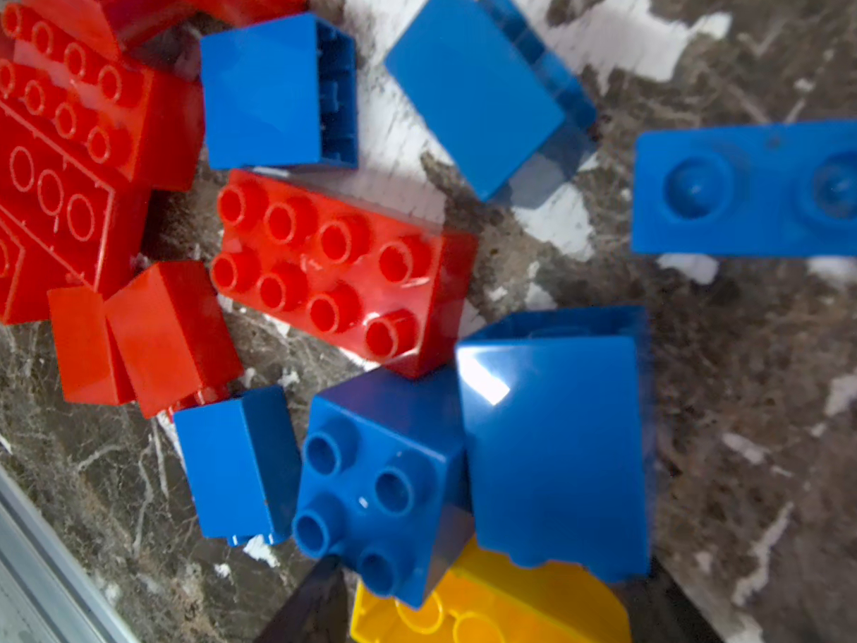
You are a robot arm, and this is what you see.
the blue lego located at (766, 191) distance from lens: 6.1 centimetres
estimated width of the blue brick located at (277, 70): 4.0 centimetres
